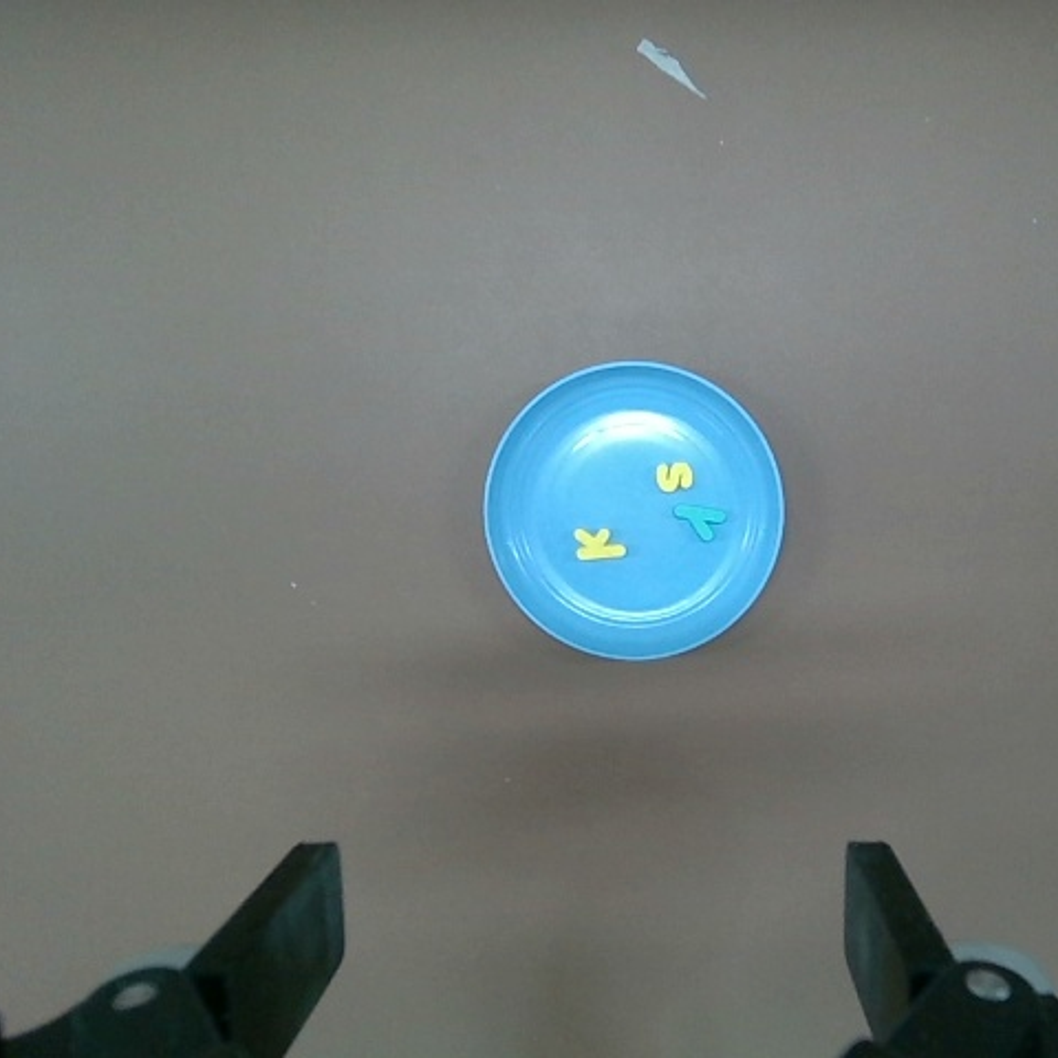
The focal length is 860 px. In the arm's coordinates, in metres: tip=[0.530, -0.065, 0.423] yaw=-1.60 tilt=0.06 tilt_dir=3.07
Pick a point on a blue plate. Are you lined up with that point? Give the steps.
Blue plate: pixel (635, 505)
Where the gripper would land: (637, 540)
Error right in the picture ~ -0.001 m
Error up in the picture ~ 0.023 m
Picture right, in the arm's axes = (cos(yaw), sin(yaw)) = (cos(-1.60), sin(-1.60)) = (-0.029, -1.000)
Picture up, in the arm's axes = (-sin(yaw), cos(yaw)) = (1.000, -0.029)
Move = error right * picture right + error up * picture up = -0.001 * (-0.029, -1.000) + 0.023 * (1.000, -0.029) = (0.023, 0.000) m
Goal = tip + move = (0.530, -0.065) + (0.023, 0.000) = (0.553, -0.065) m
Distance to move = sqrt(0.023**2 + 0.000**2) = 0.023 m
Lined up (within 0.02 m)? 0.023 >= 0.02, so no
